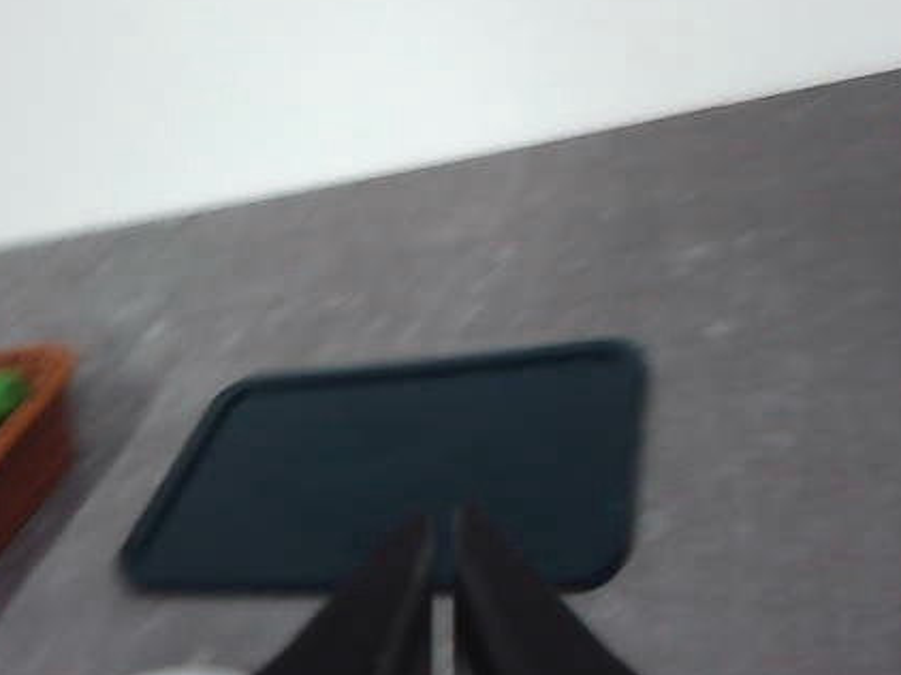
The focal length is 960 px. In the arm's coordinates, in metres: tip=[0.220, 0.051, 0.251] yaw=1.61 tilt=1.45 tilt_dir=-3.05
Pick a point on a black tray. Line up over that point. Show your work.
Black tray: pixel (400, 460)
Going straight down, the gripper lands: below the image
Gap right in the image ≈ -0.097 m
Gap up in the image ≈ 0.305 m
Image right, in the arm's axes = (cos(yaw), sin(yaw)) = (cos(1.61), sin(1.61)) = (-0.039, 0.999)
Image up, in the arm's axes = (-sin(yaw), cos(yaw)) = (-0.999, -0.039)
Move = gap right × image right + gap up × image up = -0.097 × (-0.039, 0.999) + 0.305 × (-0.999, -0.039) = (-0.301, -0.109) m
Target = tip + move = (0.220, 0.051) + (-0.301, -0.109) = (-0.081, -0.058) m
Distance to move = √((-0.301)² + (-0.109)²) = 0.320 m
Lined up to begin with (within 0.02 m)? 0.320 ≥ 0.02, so no
